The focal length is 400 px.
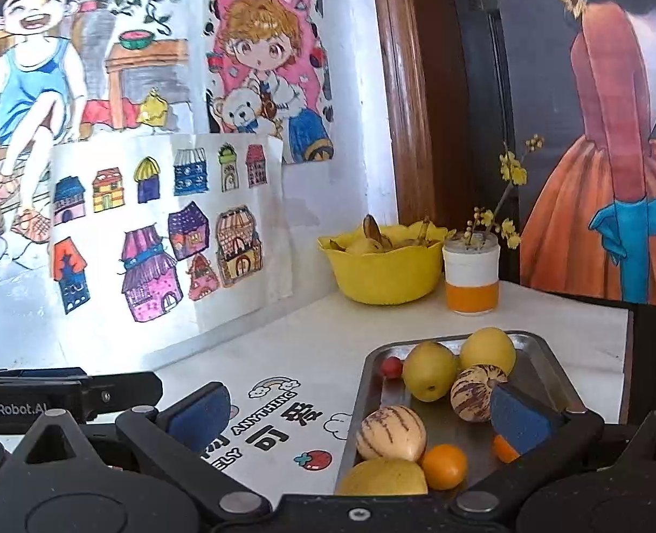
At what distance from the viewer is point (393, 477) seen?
0.21 metres

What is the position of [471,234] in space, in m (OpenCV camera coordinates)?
(0.185, -0.042, 0.495)

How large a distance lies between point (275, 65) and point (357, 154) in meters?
0.24

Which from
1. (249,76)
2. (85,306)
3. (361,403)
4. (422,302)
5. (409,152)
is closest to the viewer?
(361,403)

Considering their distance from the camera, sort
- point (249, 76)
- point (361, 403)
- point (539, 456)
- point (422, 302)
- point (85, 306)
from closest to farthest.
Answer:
point (539, 456)
point (361, 403)
point (85, 306)
point (249, 76)
point (422, 302)

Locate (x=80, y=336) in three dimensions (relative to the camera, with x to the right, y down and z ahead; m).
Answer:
(-0.278, 0.073, 0.384)

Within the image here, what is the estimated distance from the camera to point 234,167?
0.54 metres

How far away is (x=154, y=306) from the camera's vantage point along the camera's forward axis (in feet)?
1.50

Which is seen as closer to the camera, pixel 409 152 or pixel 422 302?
pixel 422 302

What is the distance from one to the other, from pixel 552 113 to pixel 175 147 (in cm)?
69.3

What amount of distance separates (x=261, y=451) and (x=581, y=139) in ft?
2.54

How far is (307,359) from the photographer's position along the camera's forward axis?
0.48 metres

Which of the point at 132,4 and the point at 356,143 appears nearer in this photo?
the point at 132,4

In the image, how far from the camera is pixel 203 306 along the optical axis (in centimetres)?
50.4

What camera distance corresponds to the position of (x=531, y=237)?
784 millimetres

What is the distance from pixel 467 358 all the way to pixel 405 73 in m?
0.51

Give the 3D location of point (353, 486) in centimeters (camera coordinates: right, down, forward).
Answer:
(1.4, 13.2, 21.6)

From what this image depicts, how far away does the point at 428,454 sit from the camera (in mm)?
250

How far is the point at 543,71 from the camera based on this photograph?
0.67 m

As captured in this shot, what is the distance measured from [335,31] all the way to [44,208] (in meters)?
0.57

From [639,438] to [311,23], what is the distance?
72.2 centimetres

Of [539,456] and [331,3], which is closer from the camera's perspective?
[539,456]

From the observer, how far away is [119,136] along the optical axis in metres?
0.40
